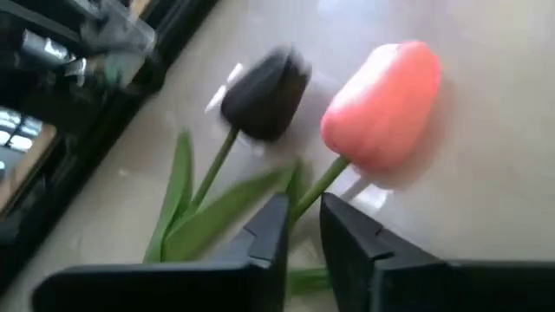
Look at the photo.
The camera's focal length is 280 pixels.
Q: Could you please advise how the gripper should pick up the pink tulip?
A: Grip it gently by the green stem so the flower head isn't crushed.
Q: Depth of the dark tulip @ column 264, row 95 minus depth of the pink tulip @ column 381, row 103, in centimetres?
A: by 2.1 cm
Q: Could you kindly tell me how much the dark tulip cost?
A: Sorry, the photo can't tell me its price.
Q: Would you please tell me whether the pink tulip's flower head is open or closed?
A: It's closed.
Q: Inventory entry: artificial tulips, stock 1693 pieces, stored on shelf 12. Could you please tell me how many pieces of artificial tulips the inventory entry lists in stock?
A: 1693 pieces
